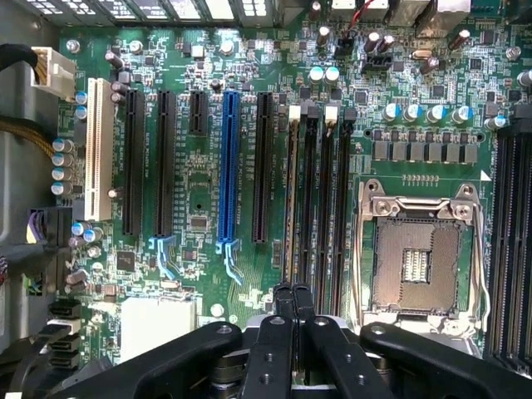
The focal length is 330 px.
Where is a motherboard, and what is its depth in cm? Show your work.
Pixel: (317, 151)
Edges: (53, 186), (494, 177)
Apparent size = √((494 - 53)² + (186 - 177)²) = 441 px
Actual size ≈ 27.0 cm
Distance = focal length × actual size / apparent size = 330 × 27.0 / 441 = 20.2 cm
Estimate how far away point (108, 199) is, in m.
0.20
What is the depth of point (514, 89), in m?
0.19
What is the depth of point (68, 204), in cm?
21.1
